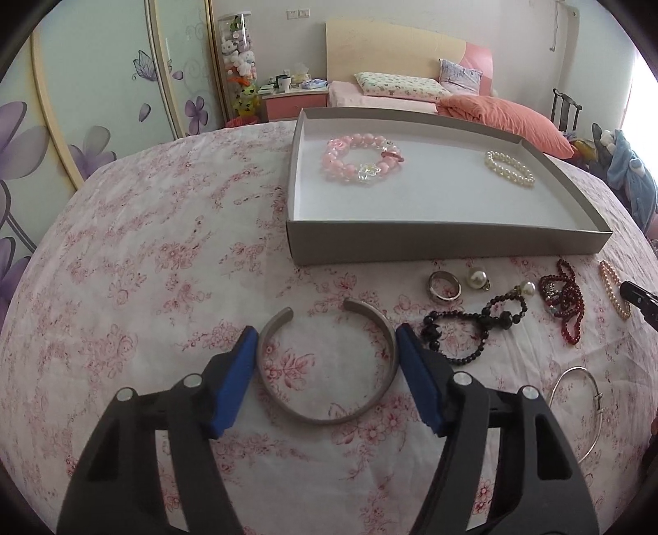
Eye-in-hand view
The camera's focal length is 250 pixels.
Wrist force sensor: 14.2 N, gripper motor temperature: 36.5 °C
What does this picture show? A gripper reaches toward a silver open bangle on a table with a floral cloth, with other jewellery and a shallow grey box nearby and a bedroom behind.
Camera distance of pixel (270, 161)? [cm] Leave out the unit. 23.5
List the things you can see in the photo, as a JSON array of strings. ["gripper", "silver open bangle", "thin silver bracelet", "black beaded bracelet", "dark red beaded jewellery", "pink beaded bracelet", "pearl bracelet", "ring", "pearl earrings", "shallow grey box", "floral tablecloth", "bed", "pillows", "bedside table", "clear container of soft toys", "wardrobe with flower pattern", "chair"]
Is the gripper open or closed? It's open.
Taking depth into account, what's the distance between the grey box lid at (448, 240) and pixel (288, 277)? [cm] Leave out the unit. 9.7
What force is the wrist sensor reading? The wrist force sensor reads 14.2 N.
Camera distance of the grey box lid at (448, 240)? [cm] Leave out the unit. 13.6
